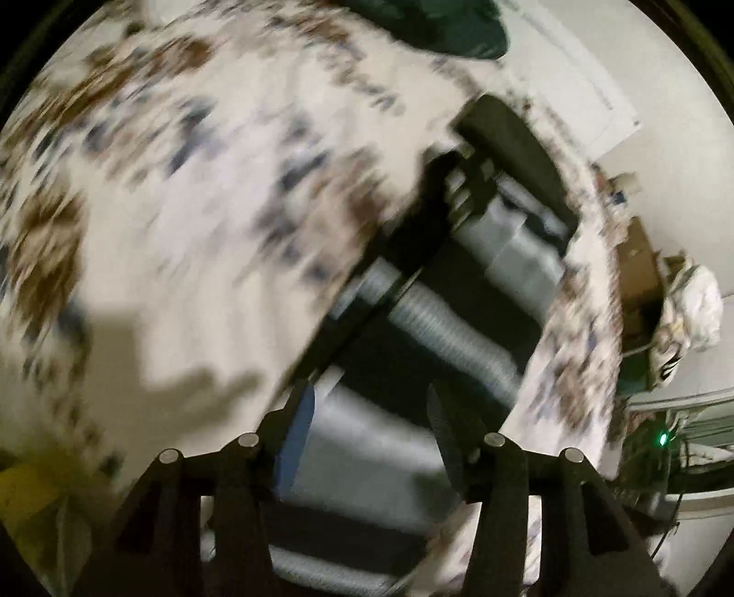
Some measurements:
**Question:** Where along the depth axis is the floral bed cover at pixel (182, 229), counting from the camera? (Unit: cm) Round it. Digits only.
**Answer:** 19

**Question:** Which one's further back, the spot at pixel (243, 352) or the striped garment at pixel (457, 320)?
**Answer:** striped garment at pixel (457, 320)

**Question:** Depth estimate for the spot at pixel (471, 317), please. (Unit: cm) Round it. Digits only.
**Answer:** 27

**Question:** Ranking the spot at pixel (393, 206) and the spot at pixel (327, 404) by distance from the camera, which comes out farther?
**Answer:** spot at pixel (393, 206)

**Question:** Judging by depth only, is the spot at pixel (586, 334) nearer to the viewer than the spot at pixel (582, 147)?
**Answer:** Yep

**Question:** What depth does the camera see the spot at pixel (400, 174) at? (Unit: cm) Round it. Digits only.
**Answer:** 30

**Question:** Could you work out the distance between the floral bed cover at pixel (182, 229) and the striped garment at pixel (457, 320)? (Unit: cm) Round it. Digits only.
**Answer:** 26

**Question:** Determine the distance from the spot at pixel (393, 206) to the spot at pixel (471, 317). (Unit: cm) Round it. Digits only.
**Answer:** 14

